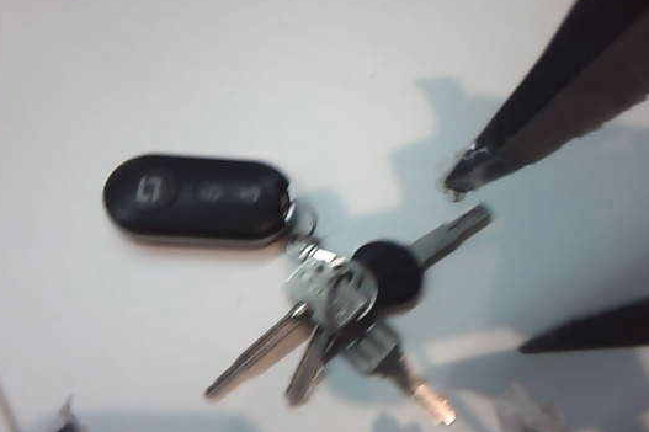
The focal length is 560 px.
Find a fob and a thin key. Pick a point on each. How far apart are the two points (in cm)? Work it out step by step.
Fob: at (160, 197), depth ~ 20.2 cm
Thin key: at (297, 316), depth ~ 20.1 cm
Difference in the image plane ~ 6.5 cm
Depth difference = 20.2 - 20.1 = 0.1 cm
Straight-line distance = sqrt(difference in the image plane**2 + depth difference**2) = sqrt(6.5**2 + 0.1**2) = 6.5 cm
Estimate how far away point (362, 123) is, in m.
0.242
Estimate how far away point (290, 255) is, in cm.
21.2
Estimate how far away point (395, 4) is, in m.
0.275
